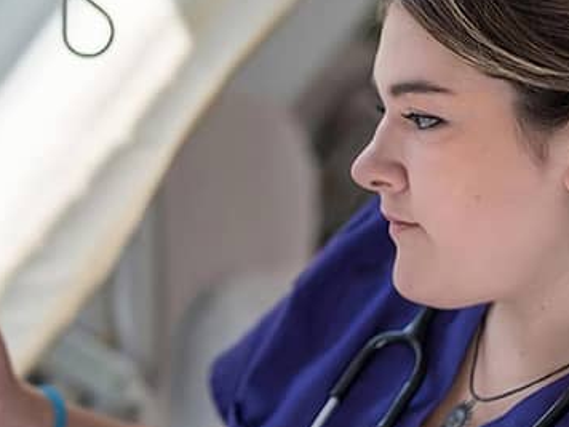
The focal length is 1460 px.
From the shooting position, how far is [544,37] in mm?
1036

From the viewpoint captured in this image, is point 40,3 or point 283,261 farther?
point 283,261

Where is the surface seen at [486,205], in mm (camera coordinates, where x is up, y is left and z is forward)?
(6, -146, 1076)

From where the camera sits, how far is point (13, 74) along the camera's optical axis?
1.21m

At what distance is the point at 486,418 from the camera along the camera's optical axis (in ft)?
3.86

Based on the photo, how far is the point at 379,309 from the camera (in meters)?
1.33

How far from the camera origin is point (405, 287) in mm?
1126

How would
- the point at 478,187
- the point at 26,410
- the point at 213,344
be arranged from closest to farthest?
the point at 478,187
the point at 26,410
the point at 213,344

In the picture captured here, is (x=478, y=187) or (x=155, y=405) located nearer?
(x=478, y=187)

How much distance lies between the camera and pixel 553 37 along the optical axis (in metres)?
1.04

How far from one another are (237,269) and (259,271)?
0.04 m

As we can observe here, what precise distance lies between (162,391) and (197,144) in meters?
0.36

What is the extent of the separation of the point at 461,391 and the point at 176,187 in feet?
3.09

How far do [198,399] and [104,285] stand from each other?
0.21 metres

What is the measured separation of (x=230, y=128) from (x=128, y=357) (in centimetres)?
37

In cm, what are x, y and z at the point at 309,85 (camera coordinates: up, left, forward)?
(20, -4, 233)

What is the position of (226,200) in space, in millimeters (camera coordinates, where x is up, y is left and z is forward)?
(19, 86, 2164)

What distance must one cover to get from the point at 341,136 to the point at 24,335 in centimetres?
130

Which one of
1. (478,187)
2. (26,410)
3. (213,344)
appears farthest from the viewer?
(213,344)

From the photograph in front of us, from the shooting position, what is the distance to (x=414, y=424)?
121 cm

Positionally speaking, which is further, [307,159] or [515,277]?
[307,159]

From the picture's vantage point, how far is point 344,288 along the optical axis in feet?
4.52

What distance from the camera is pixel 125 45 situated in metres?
1.24
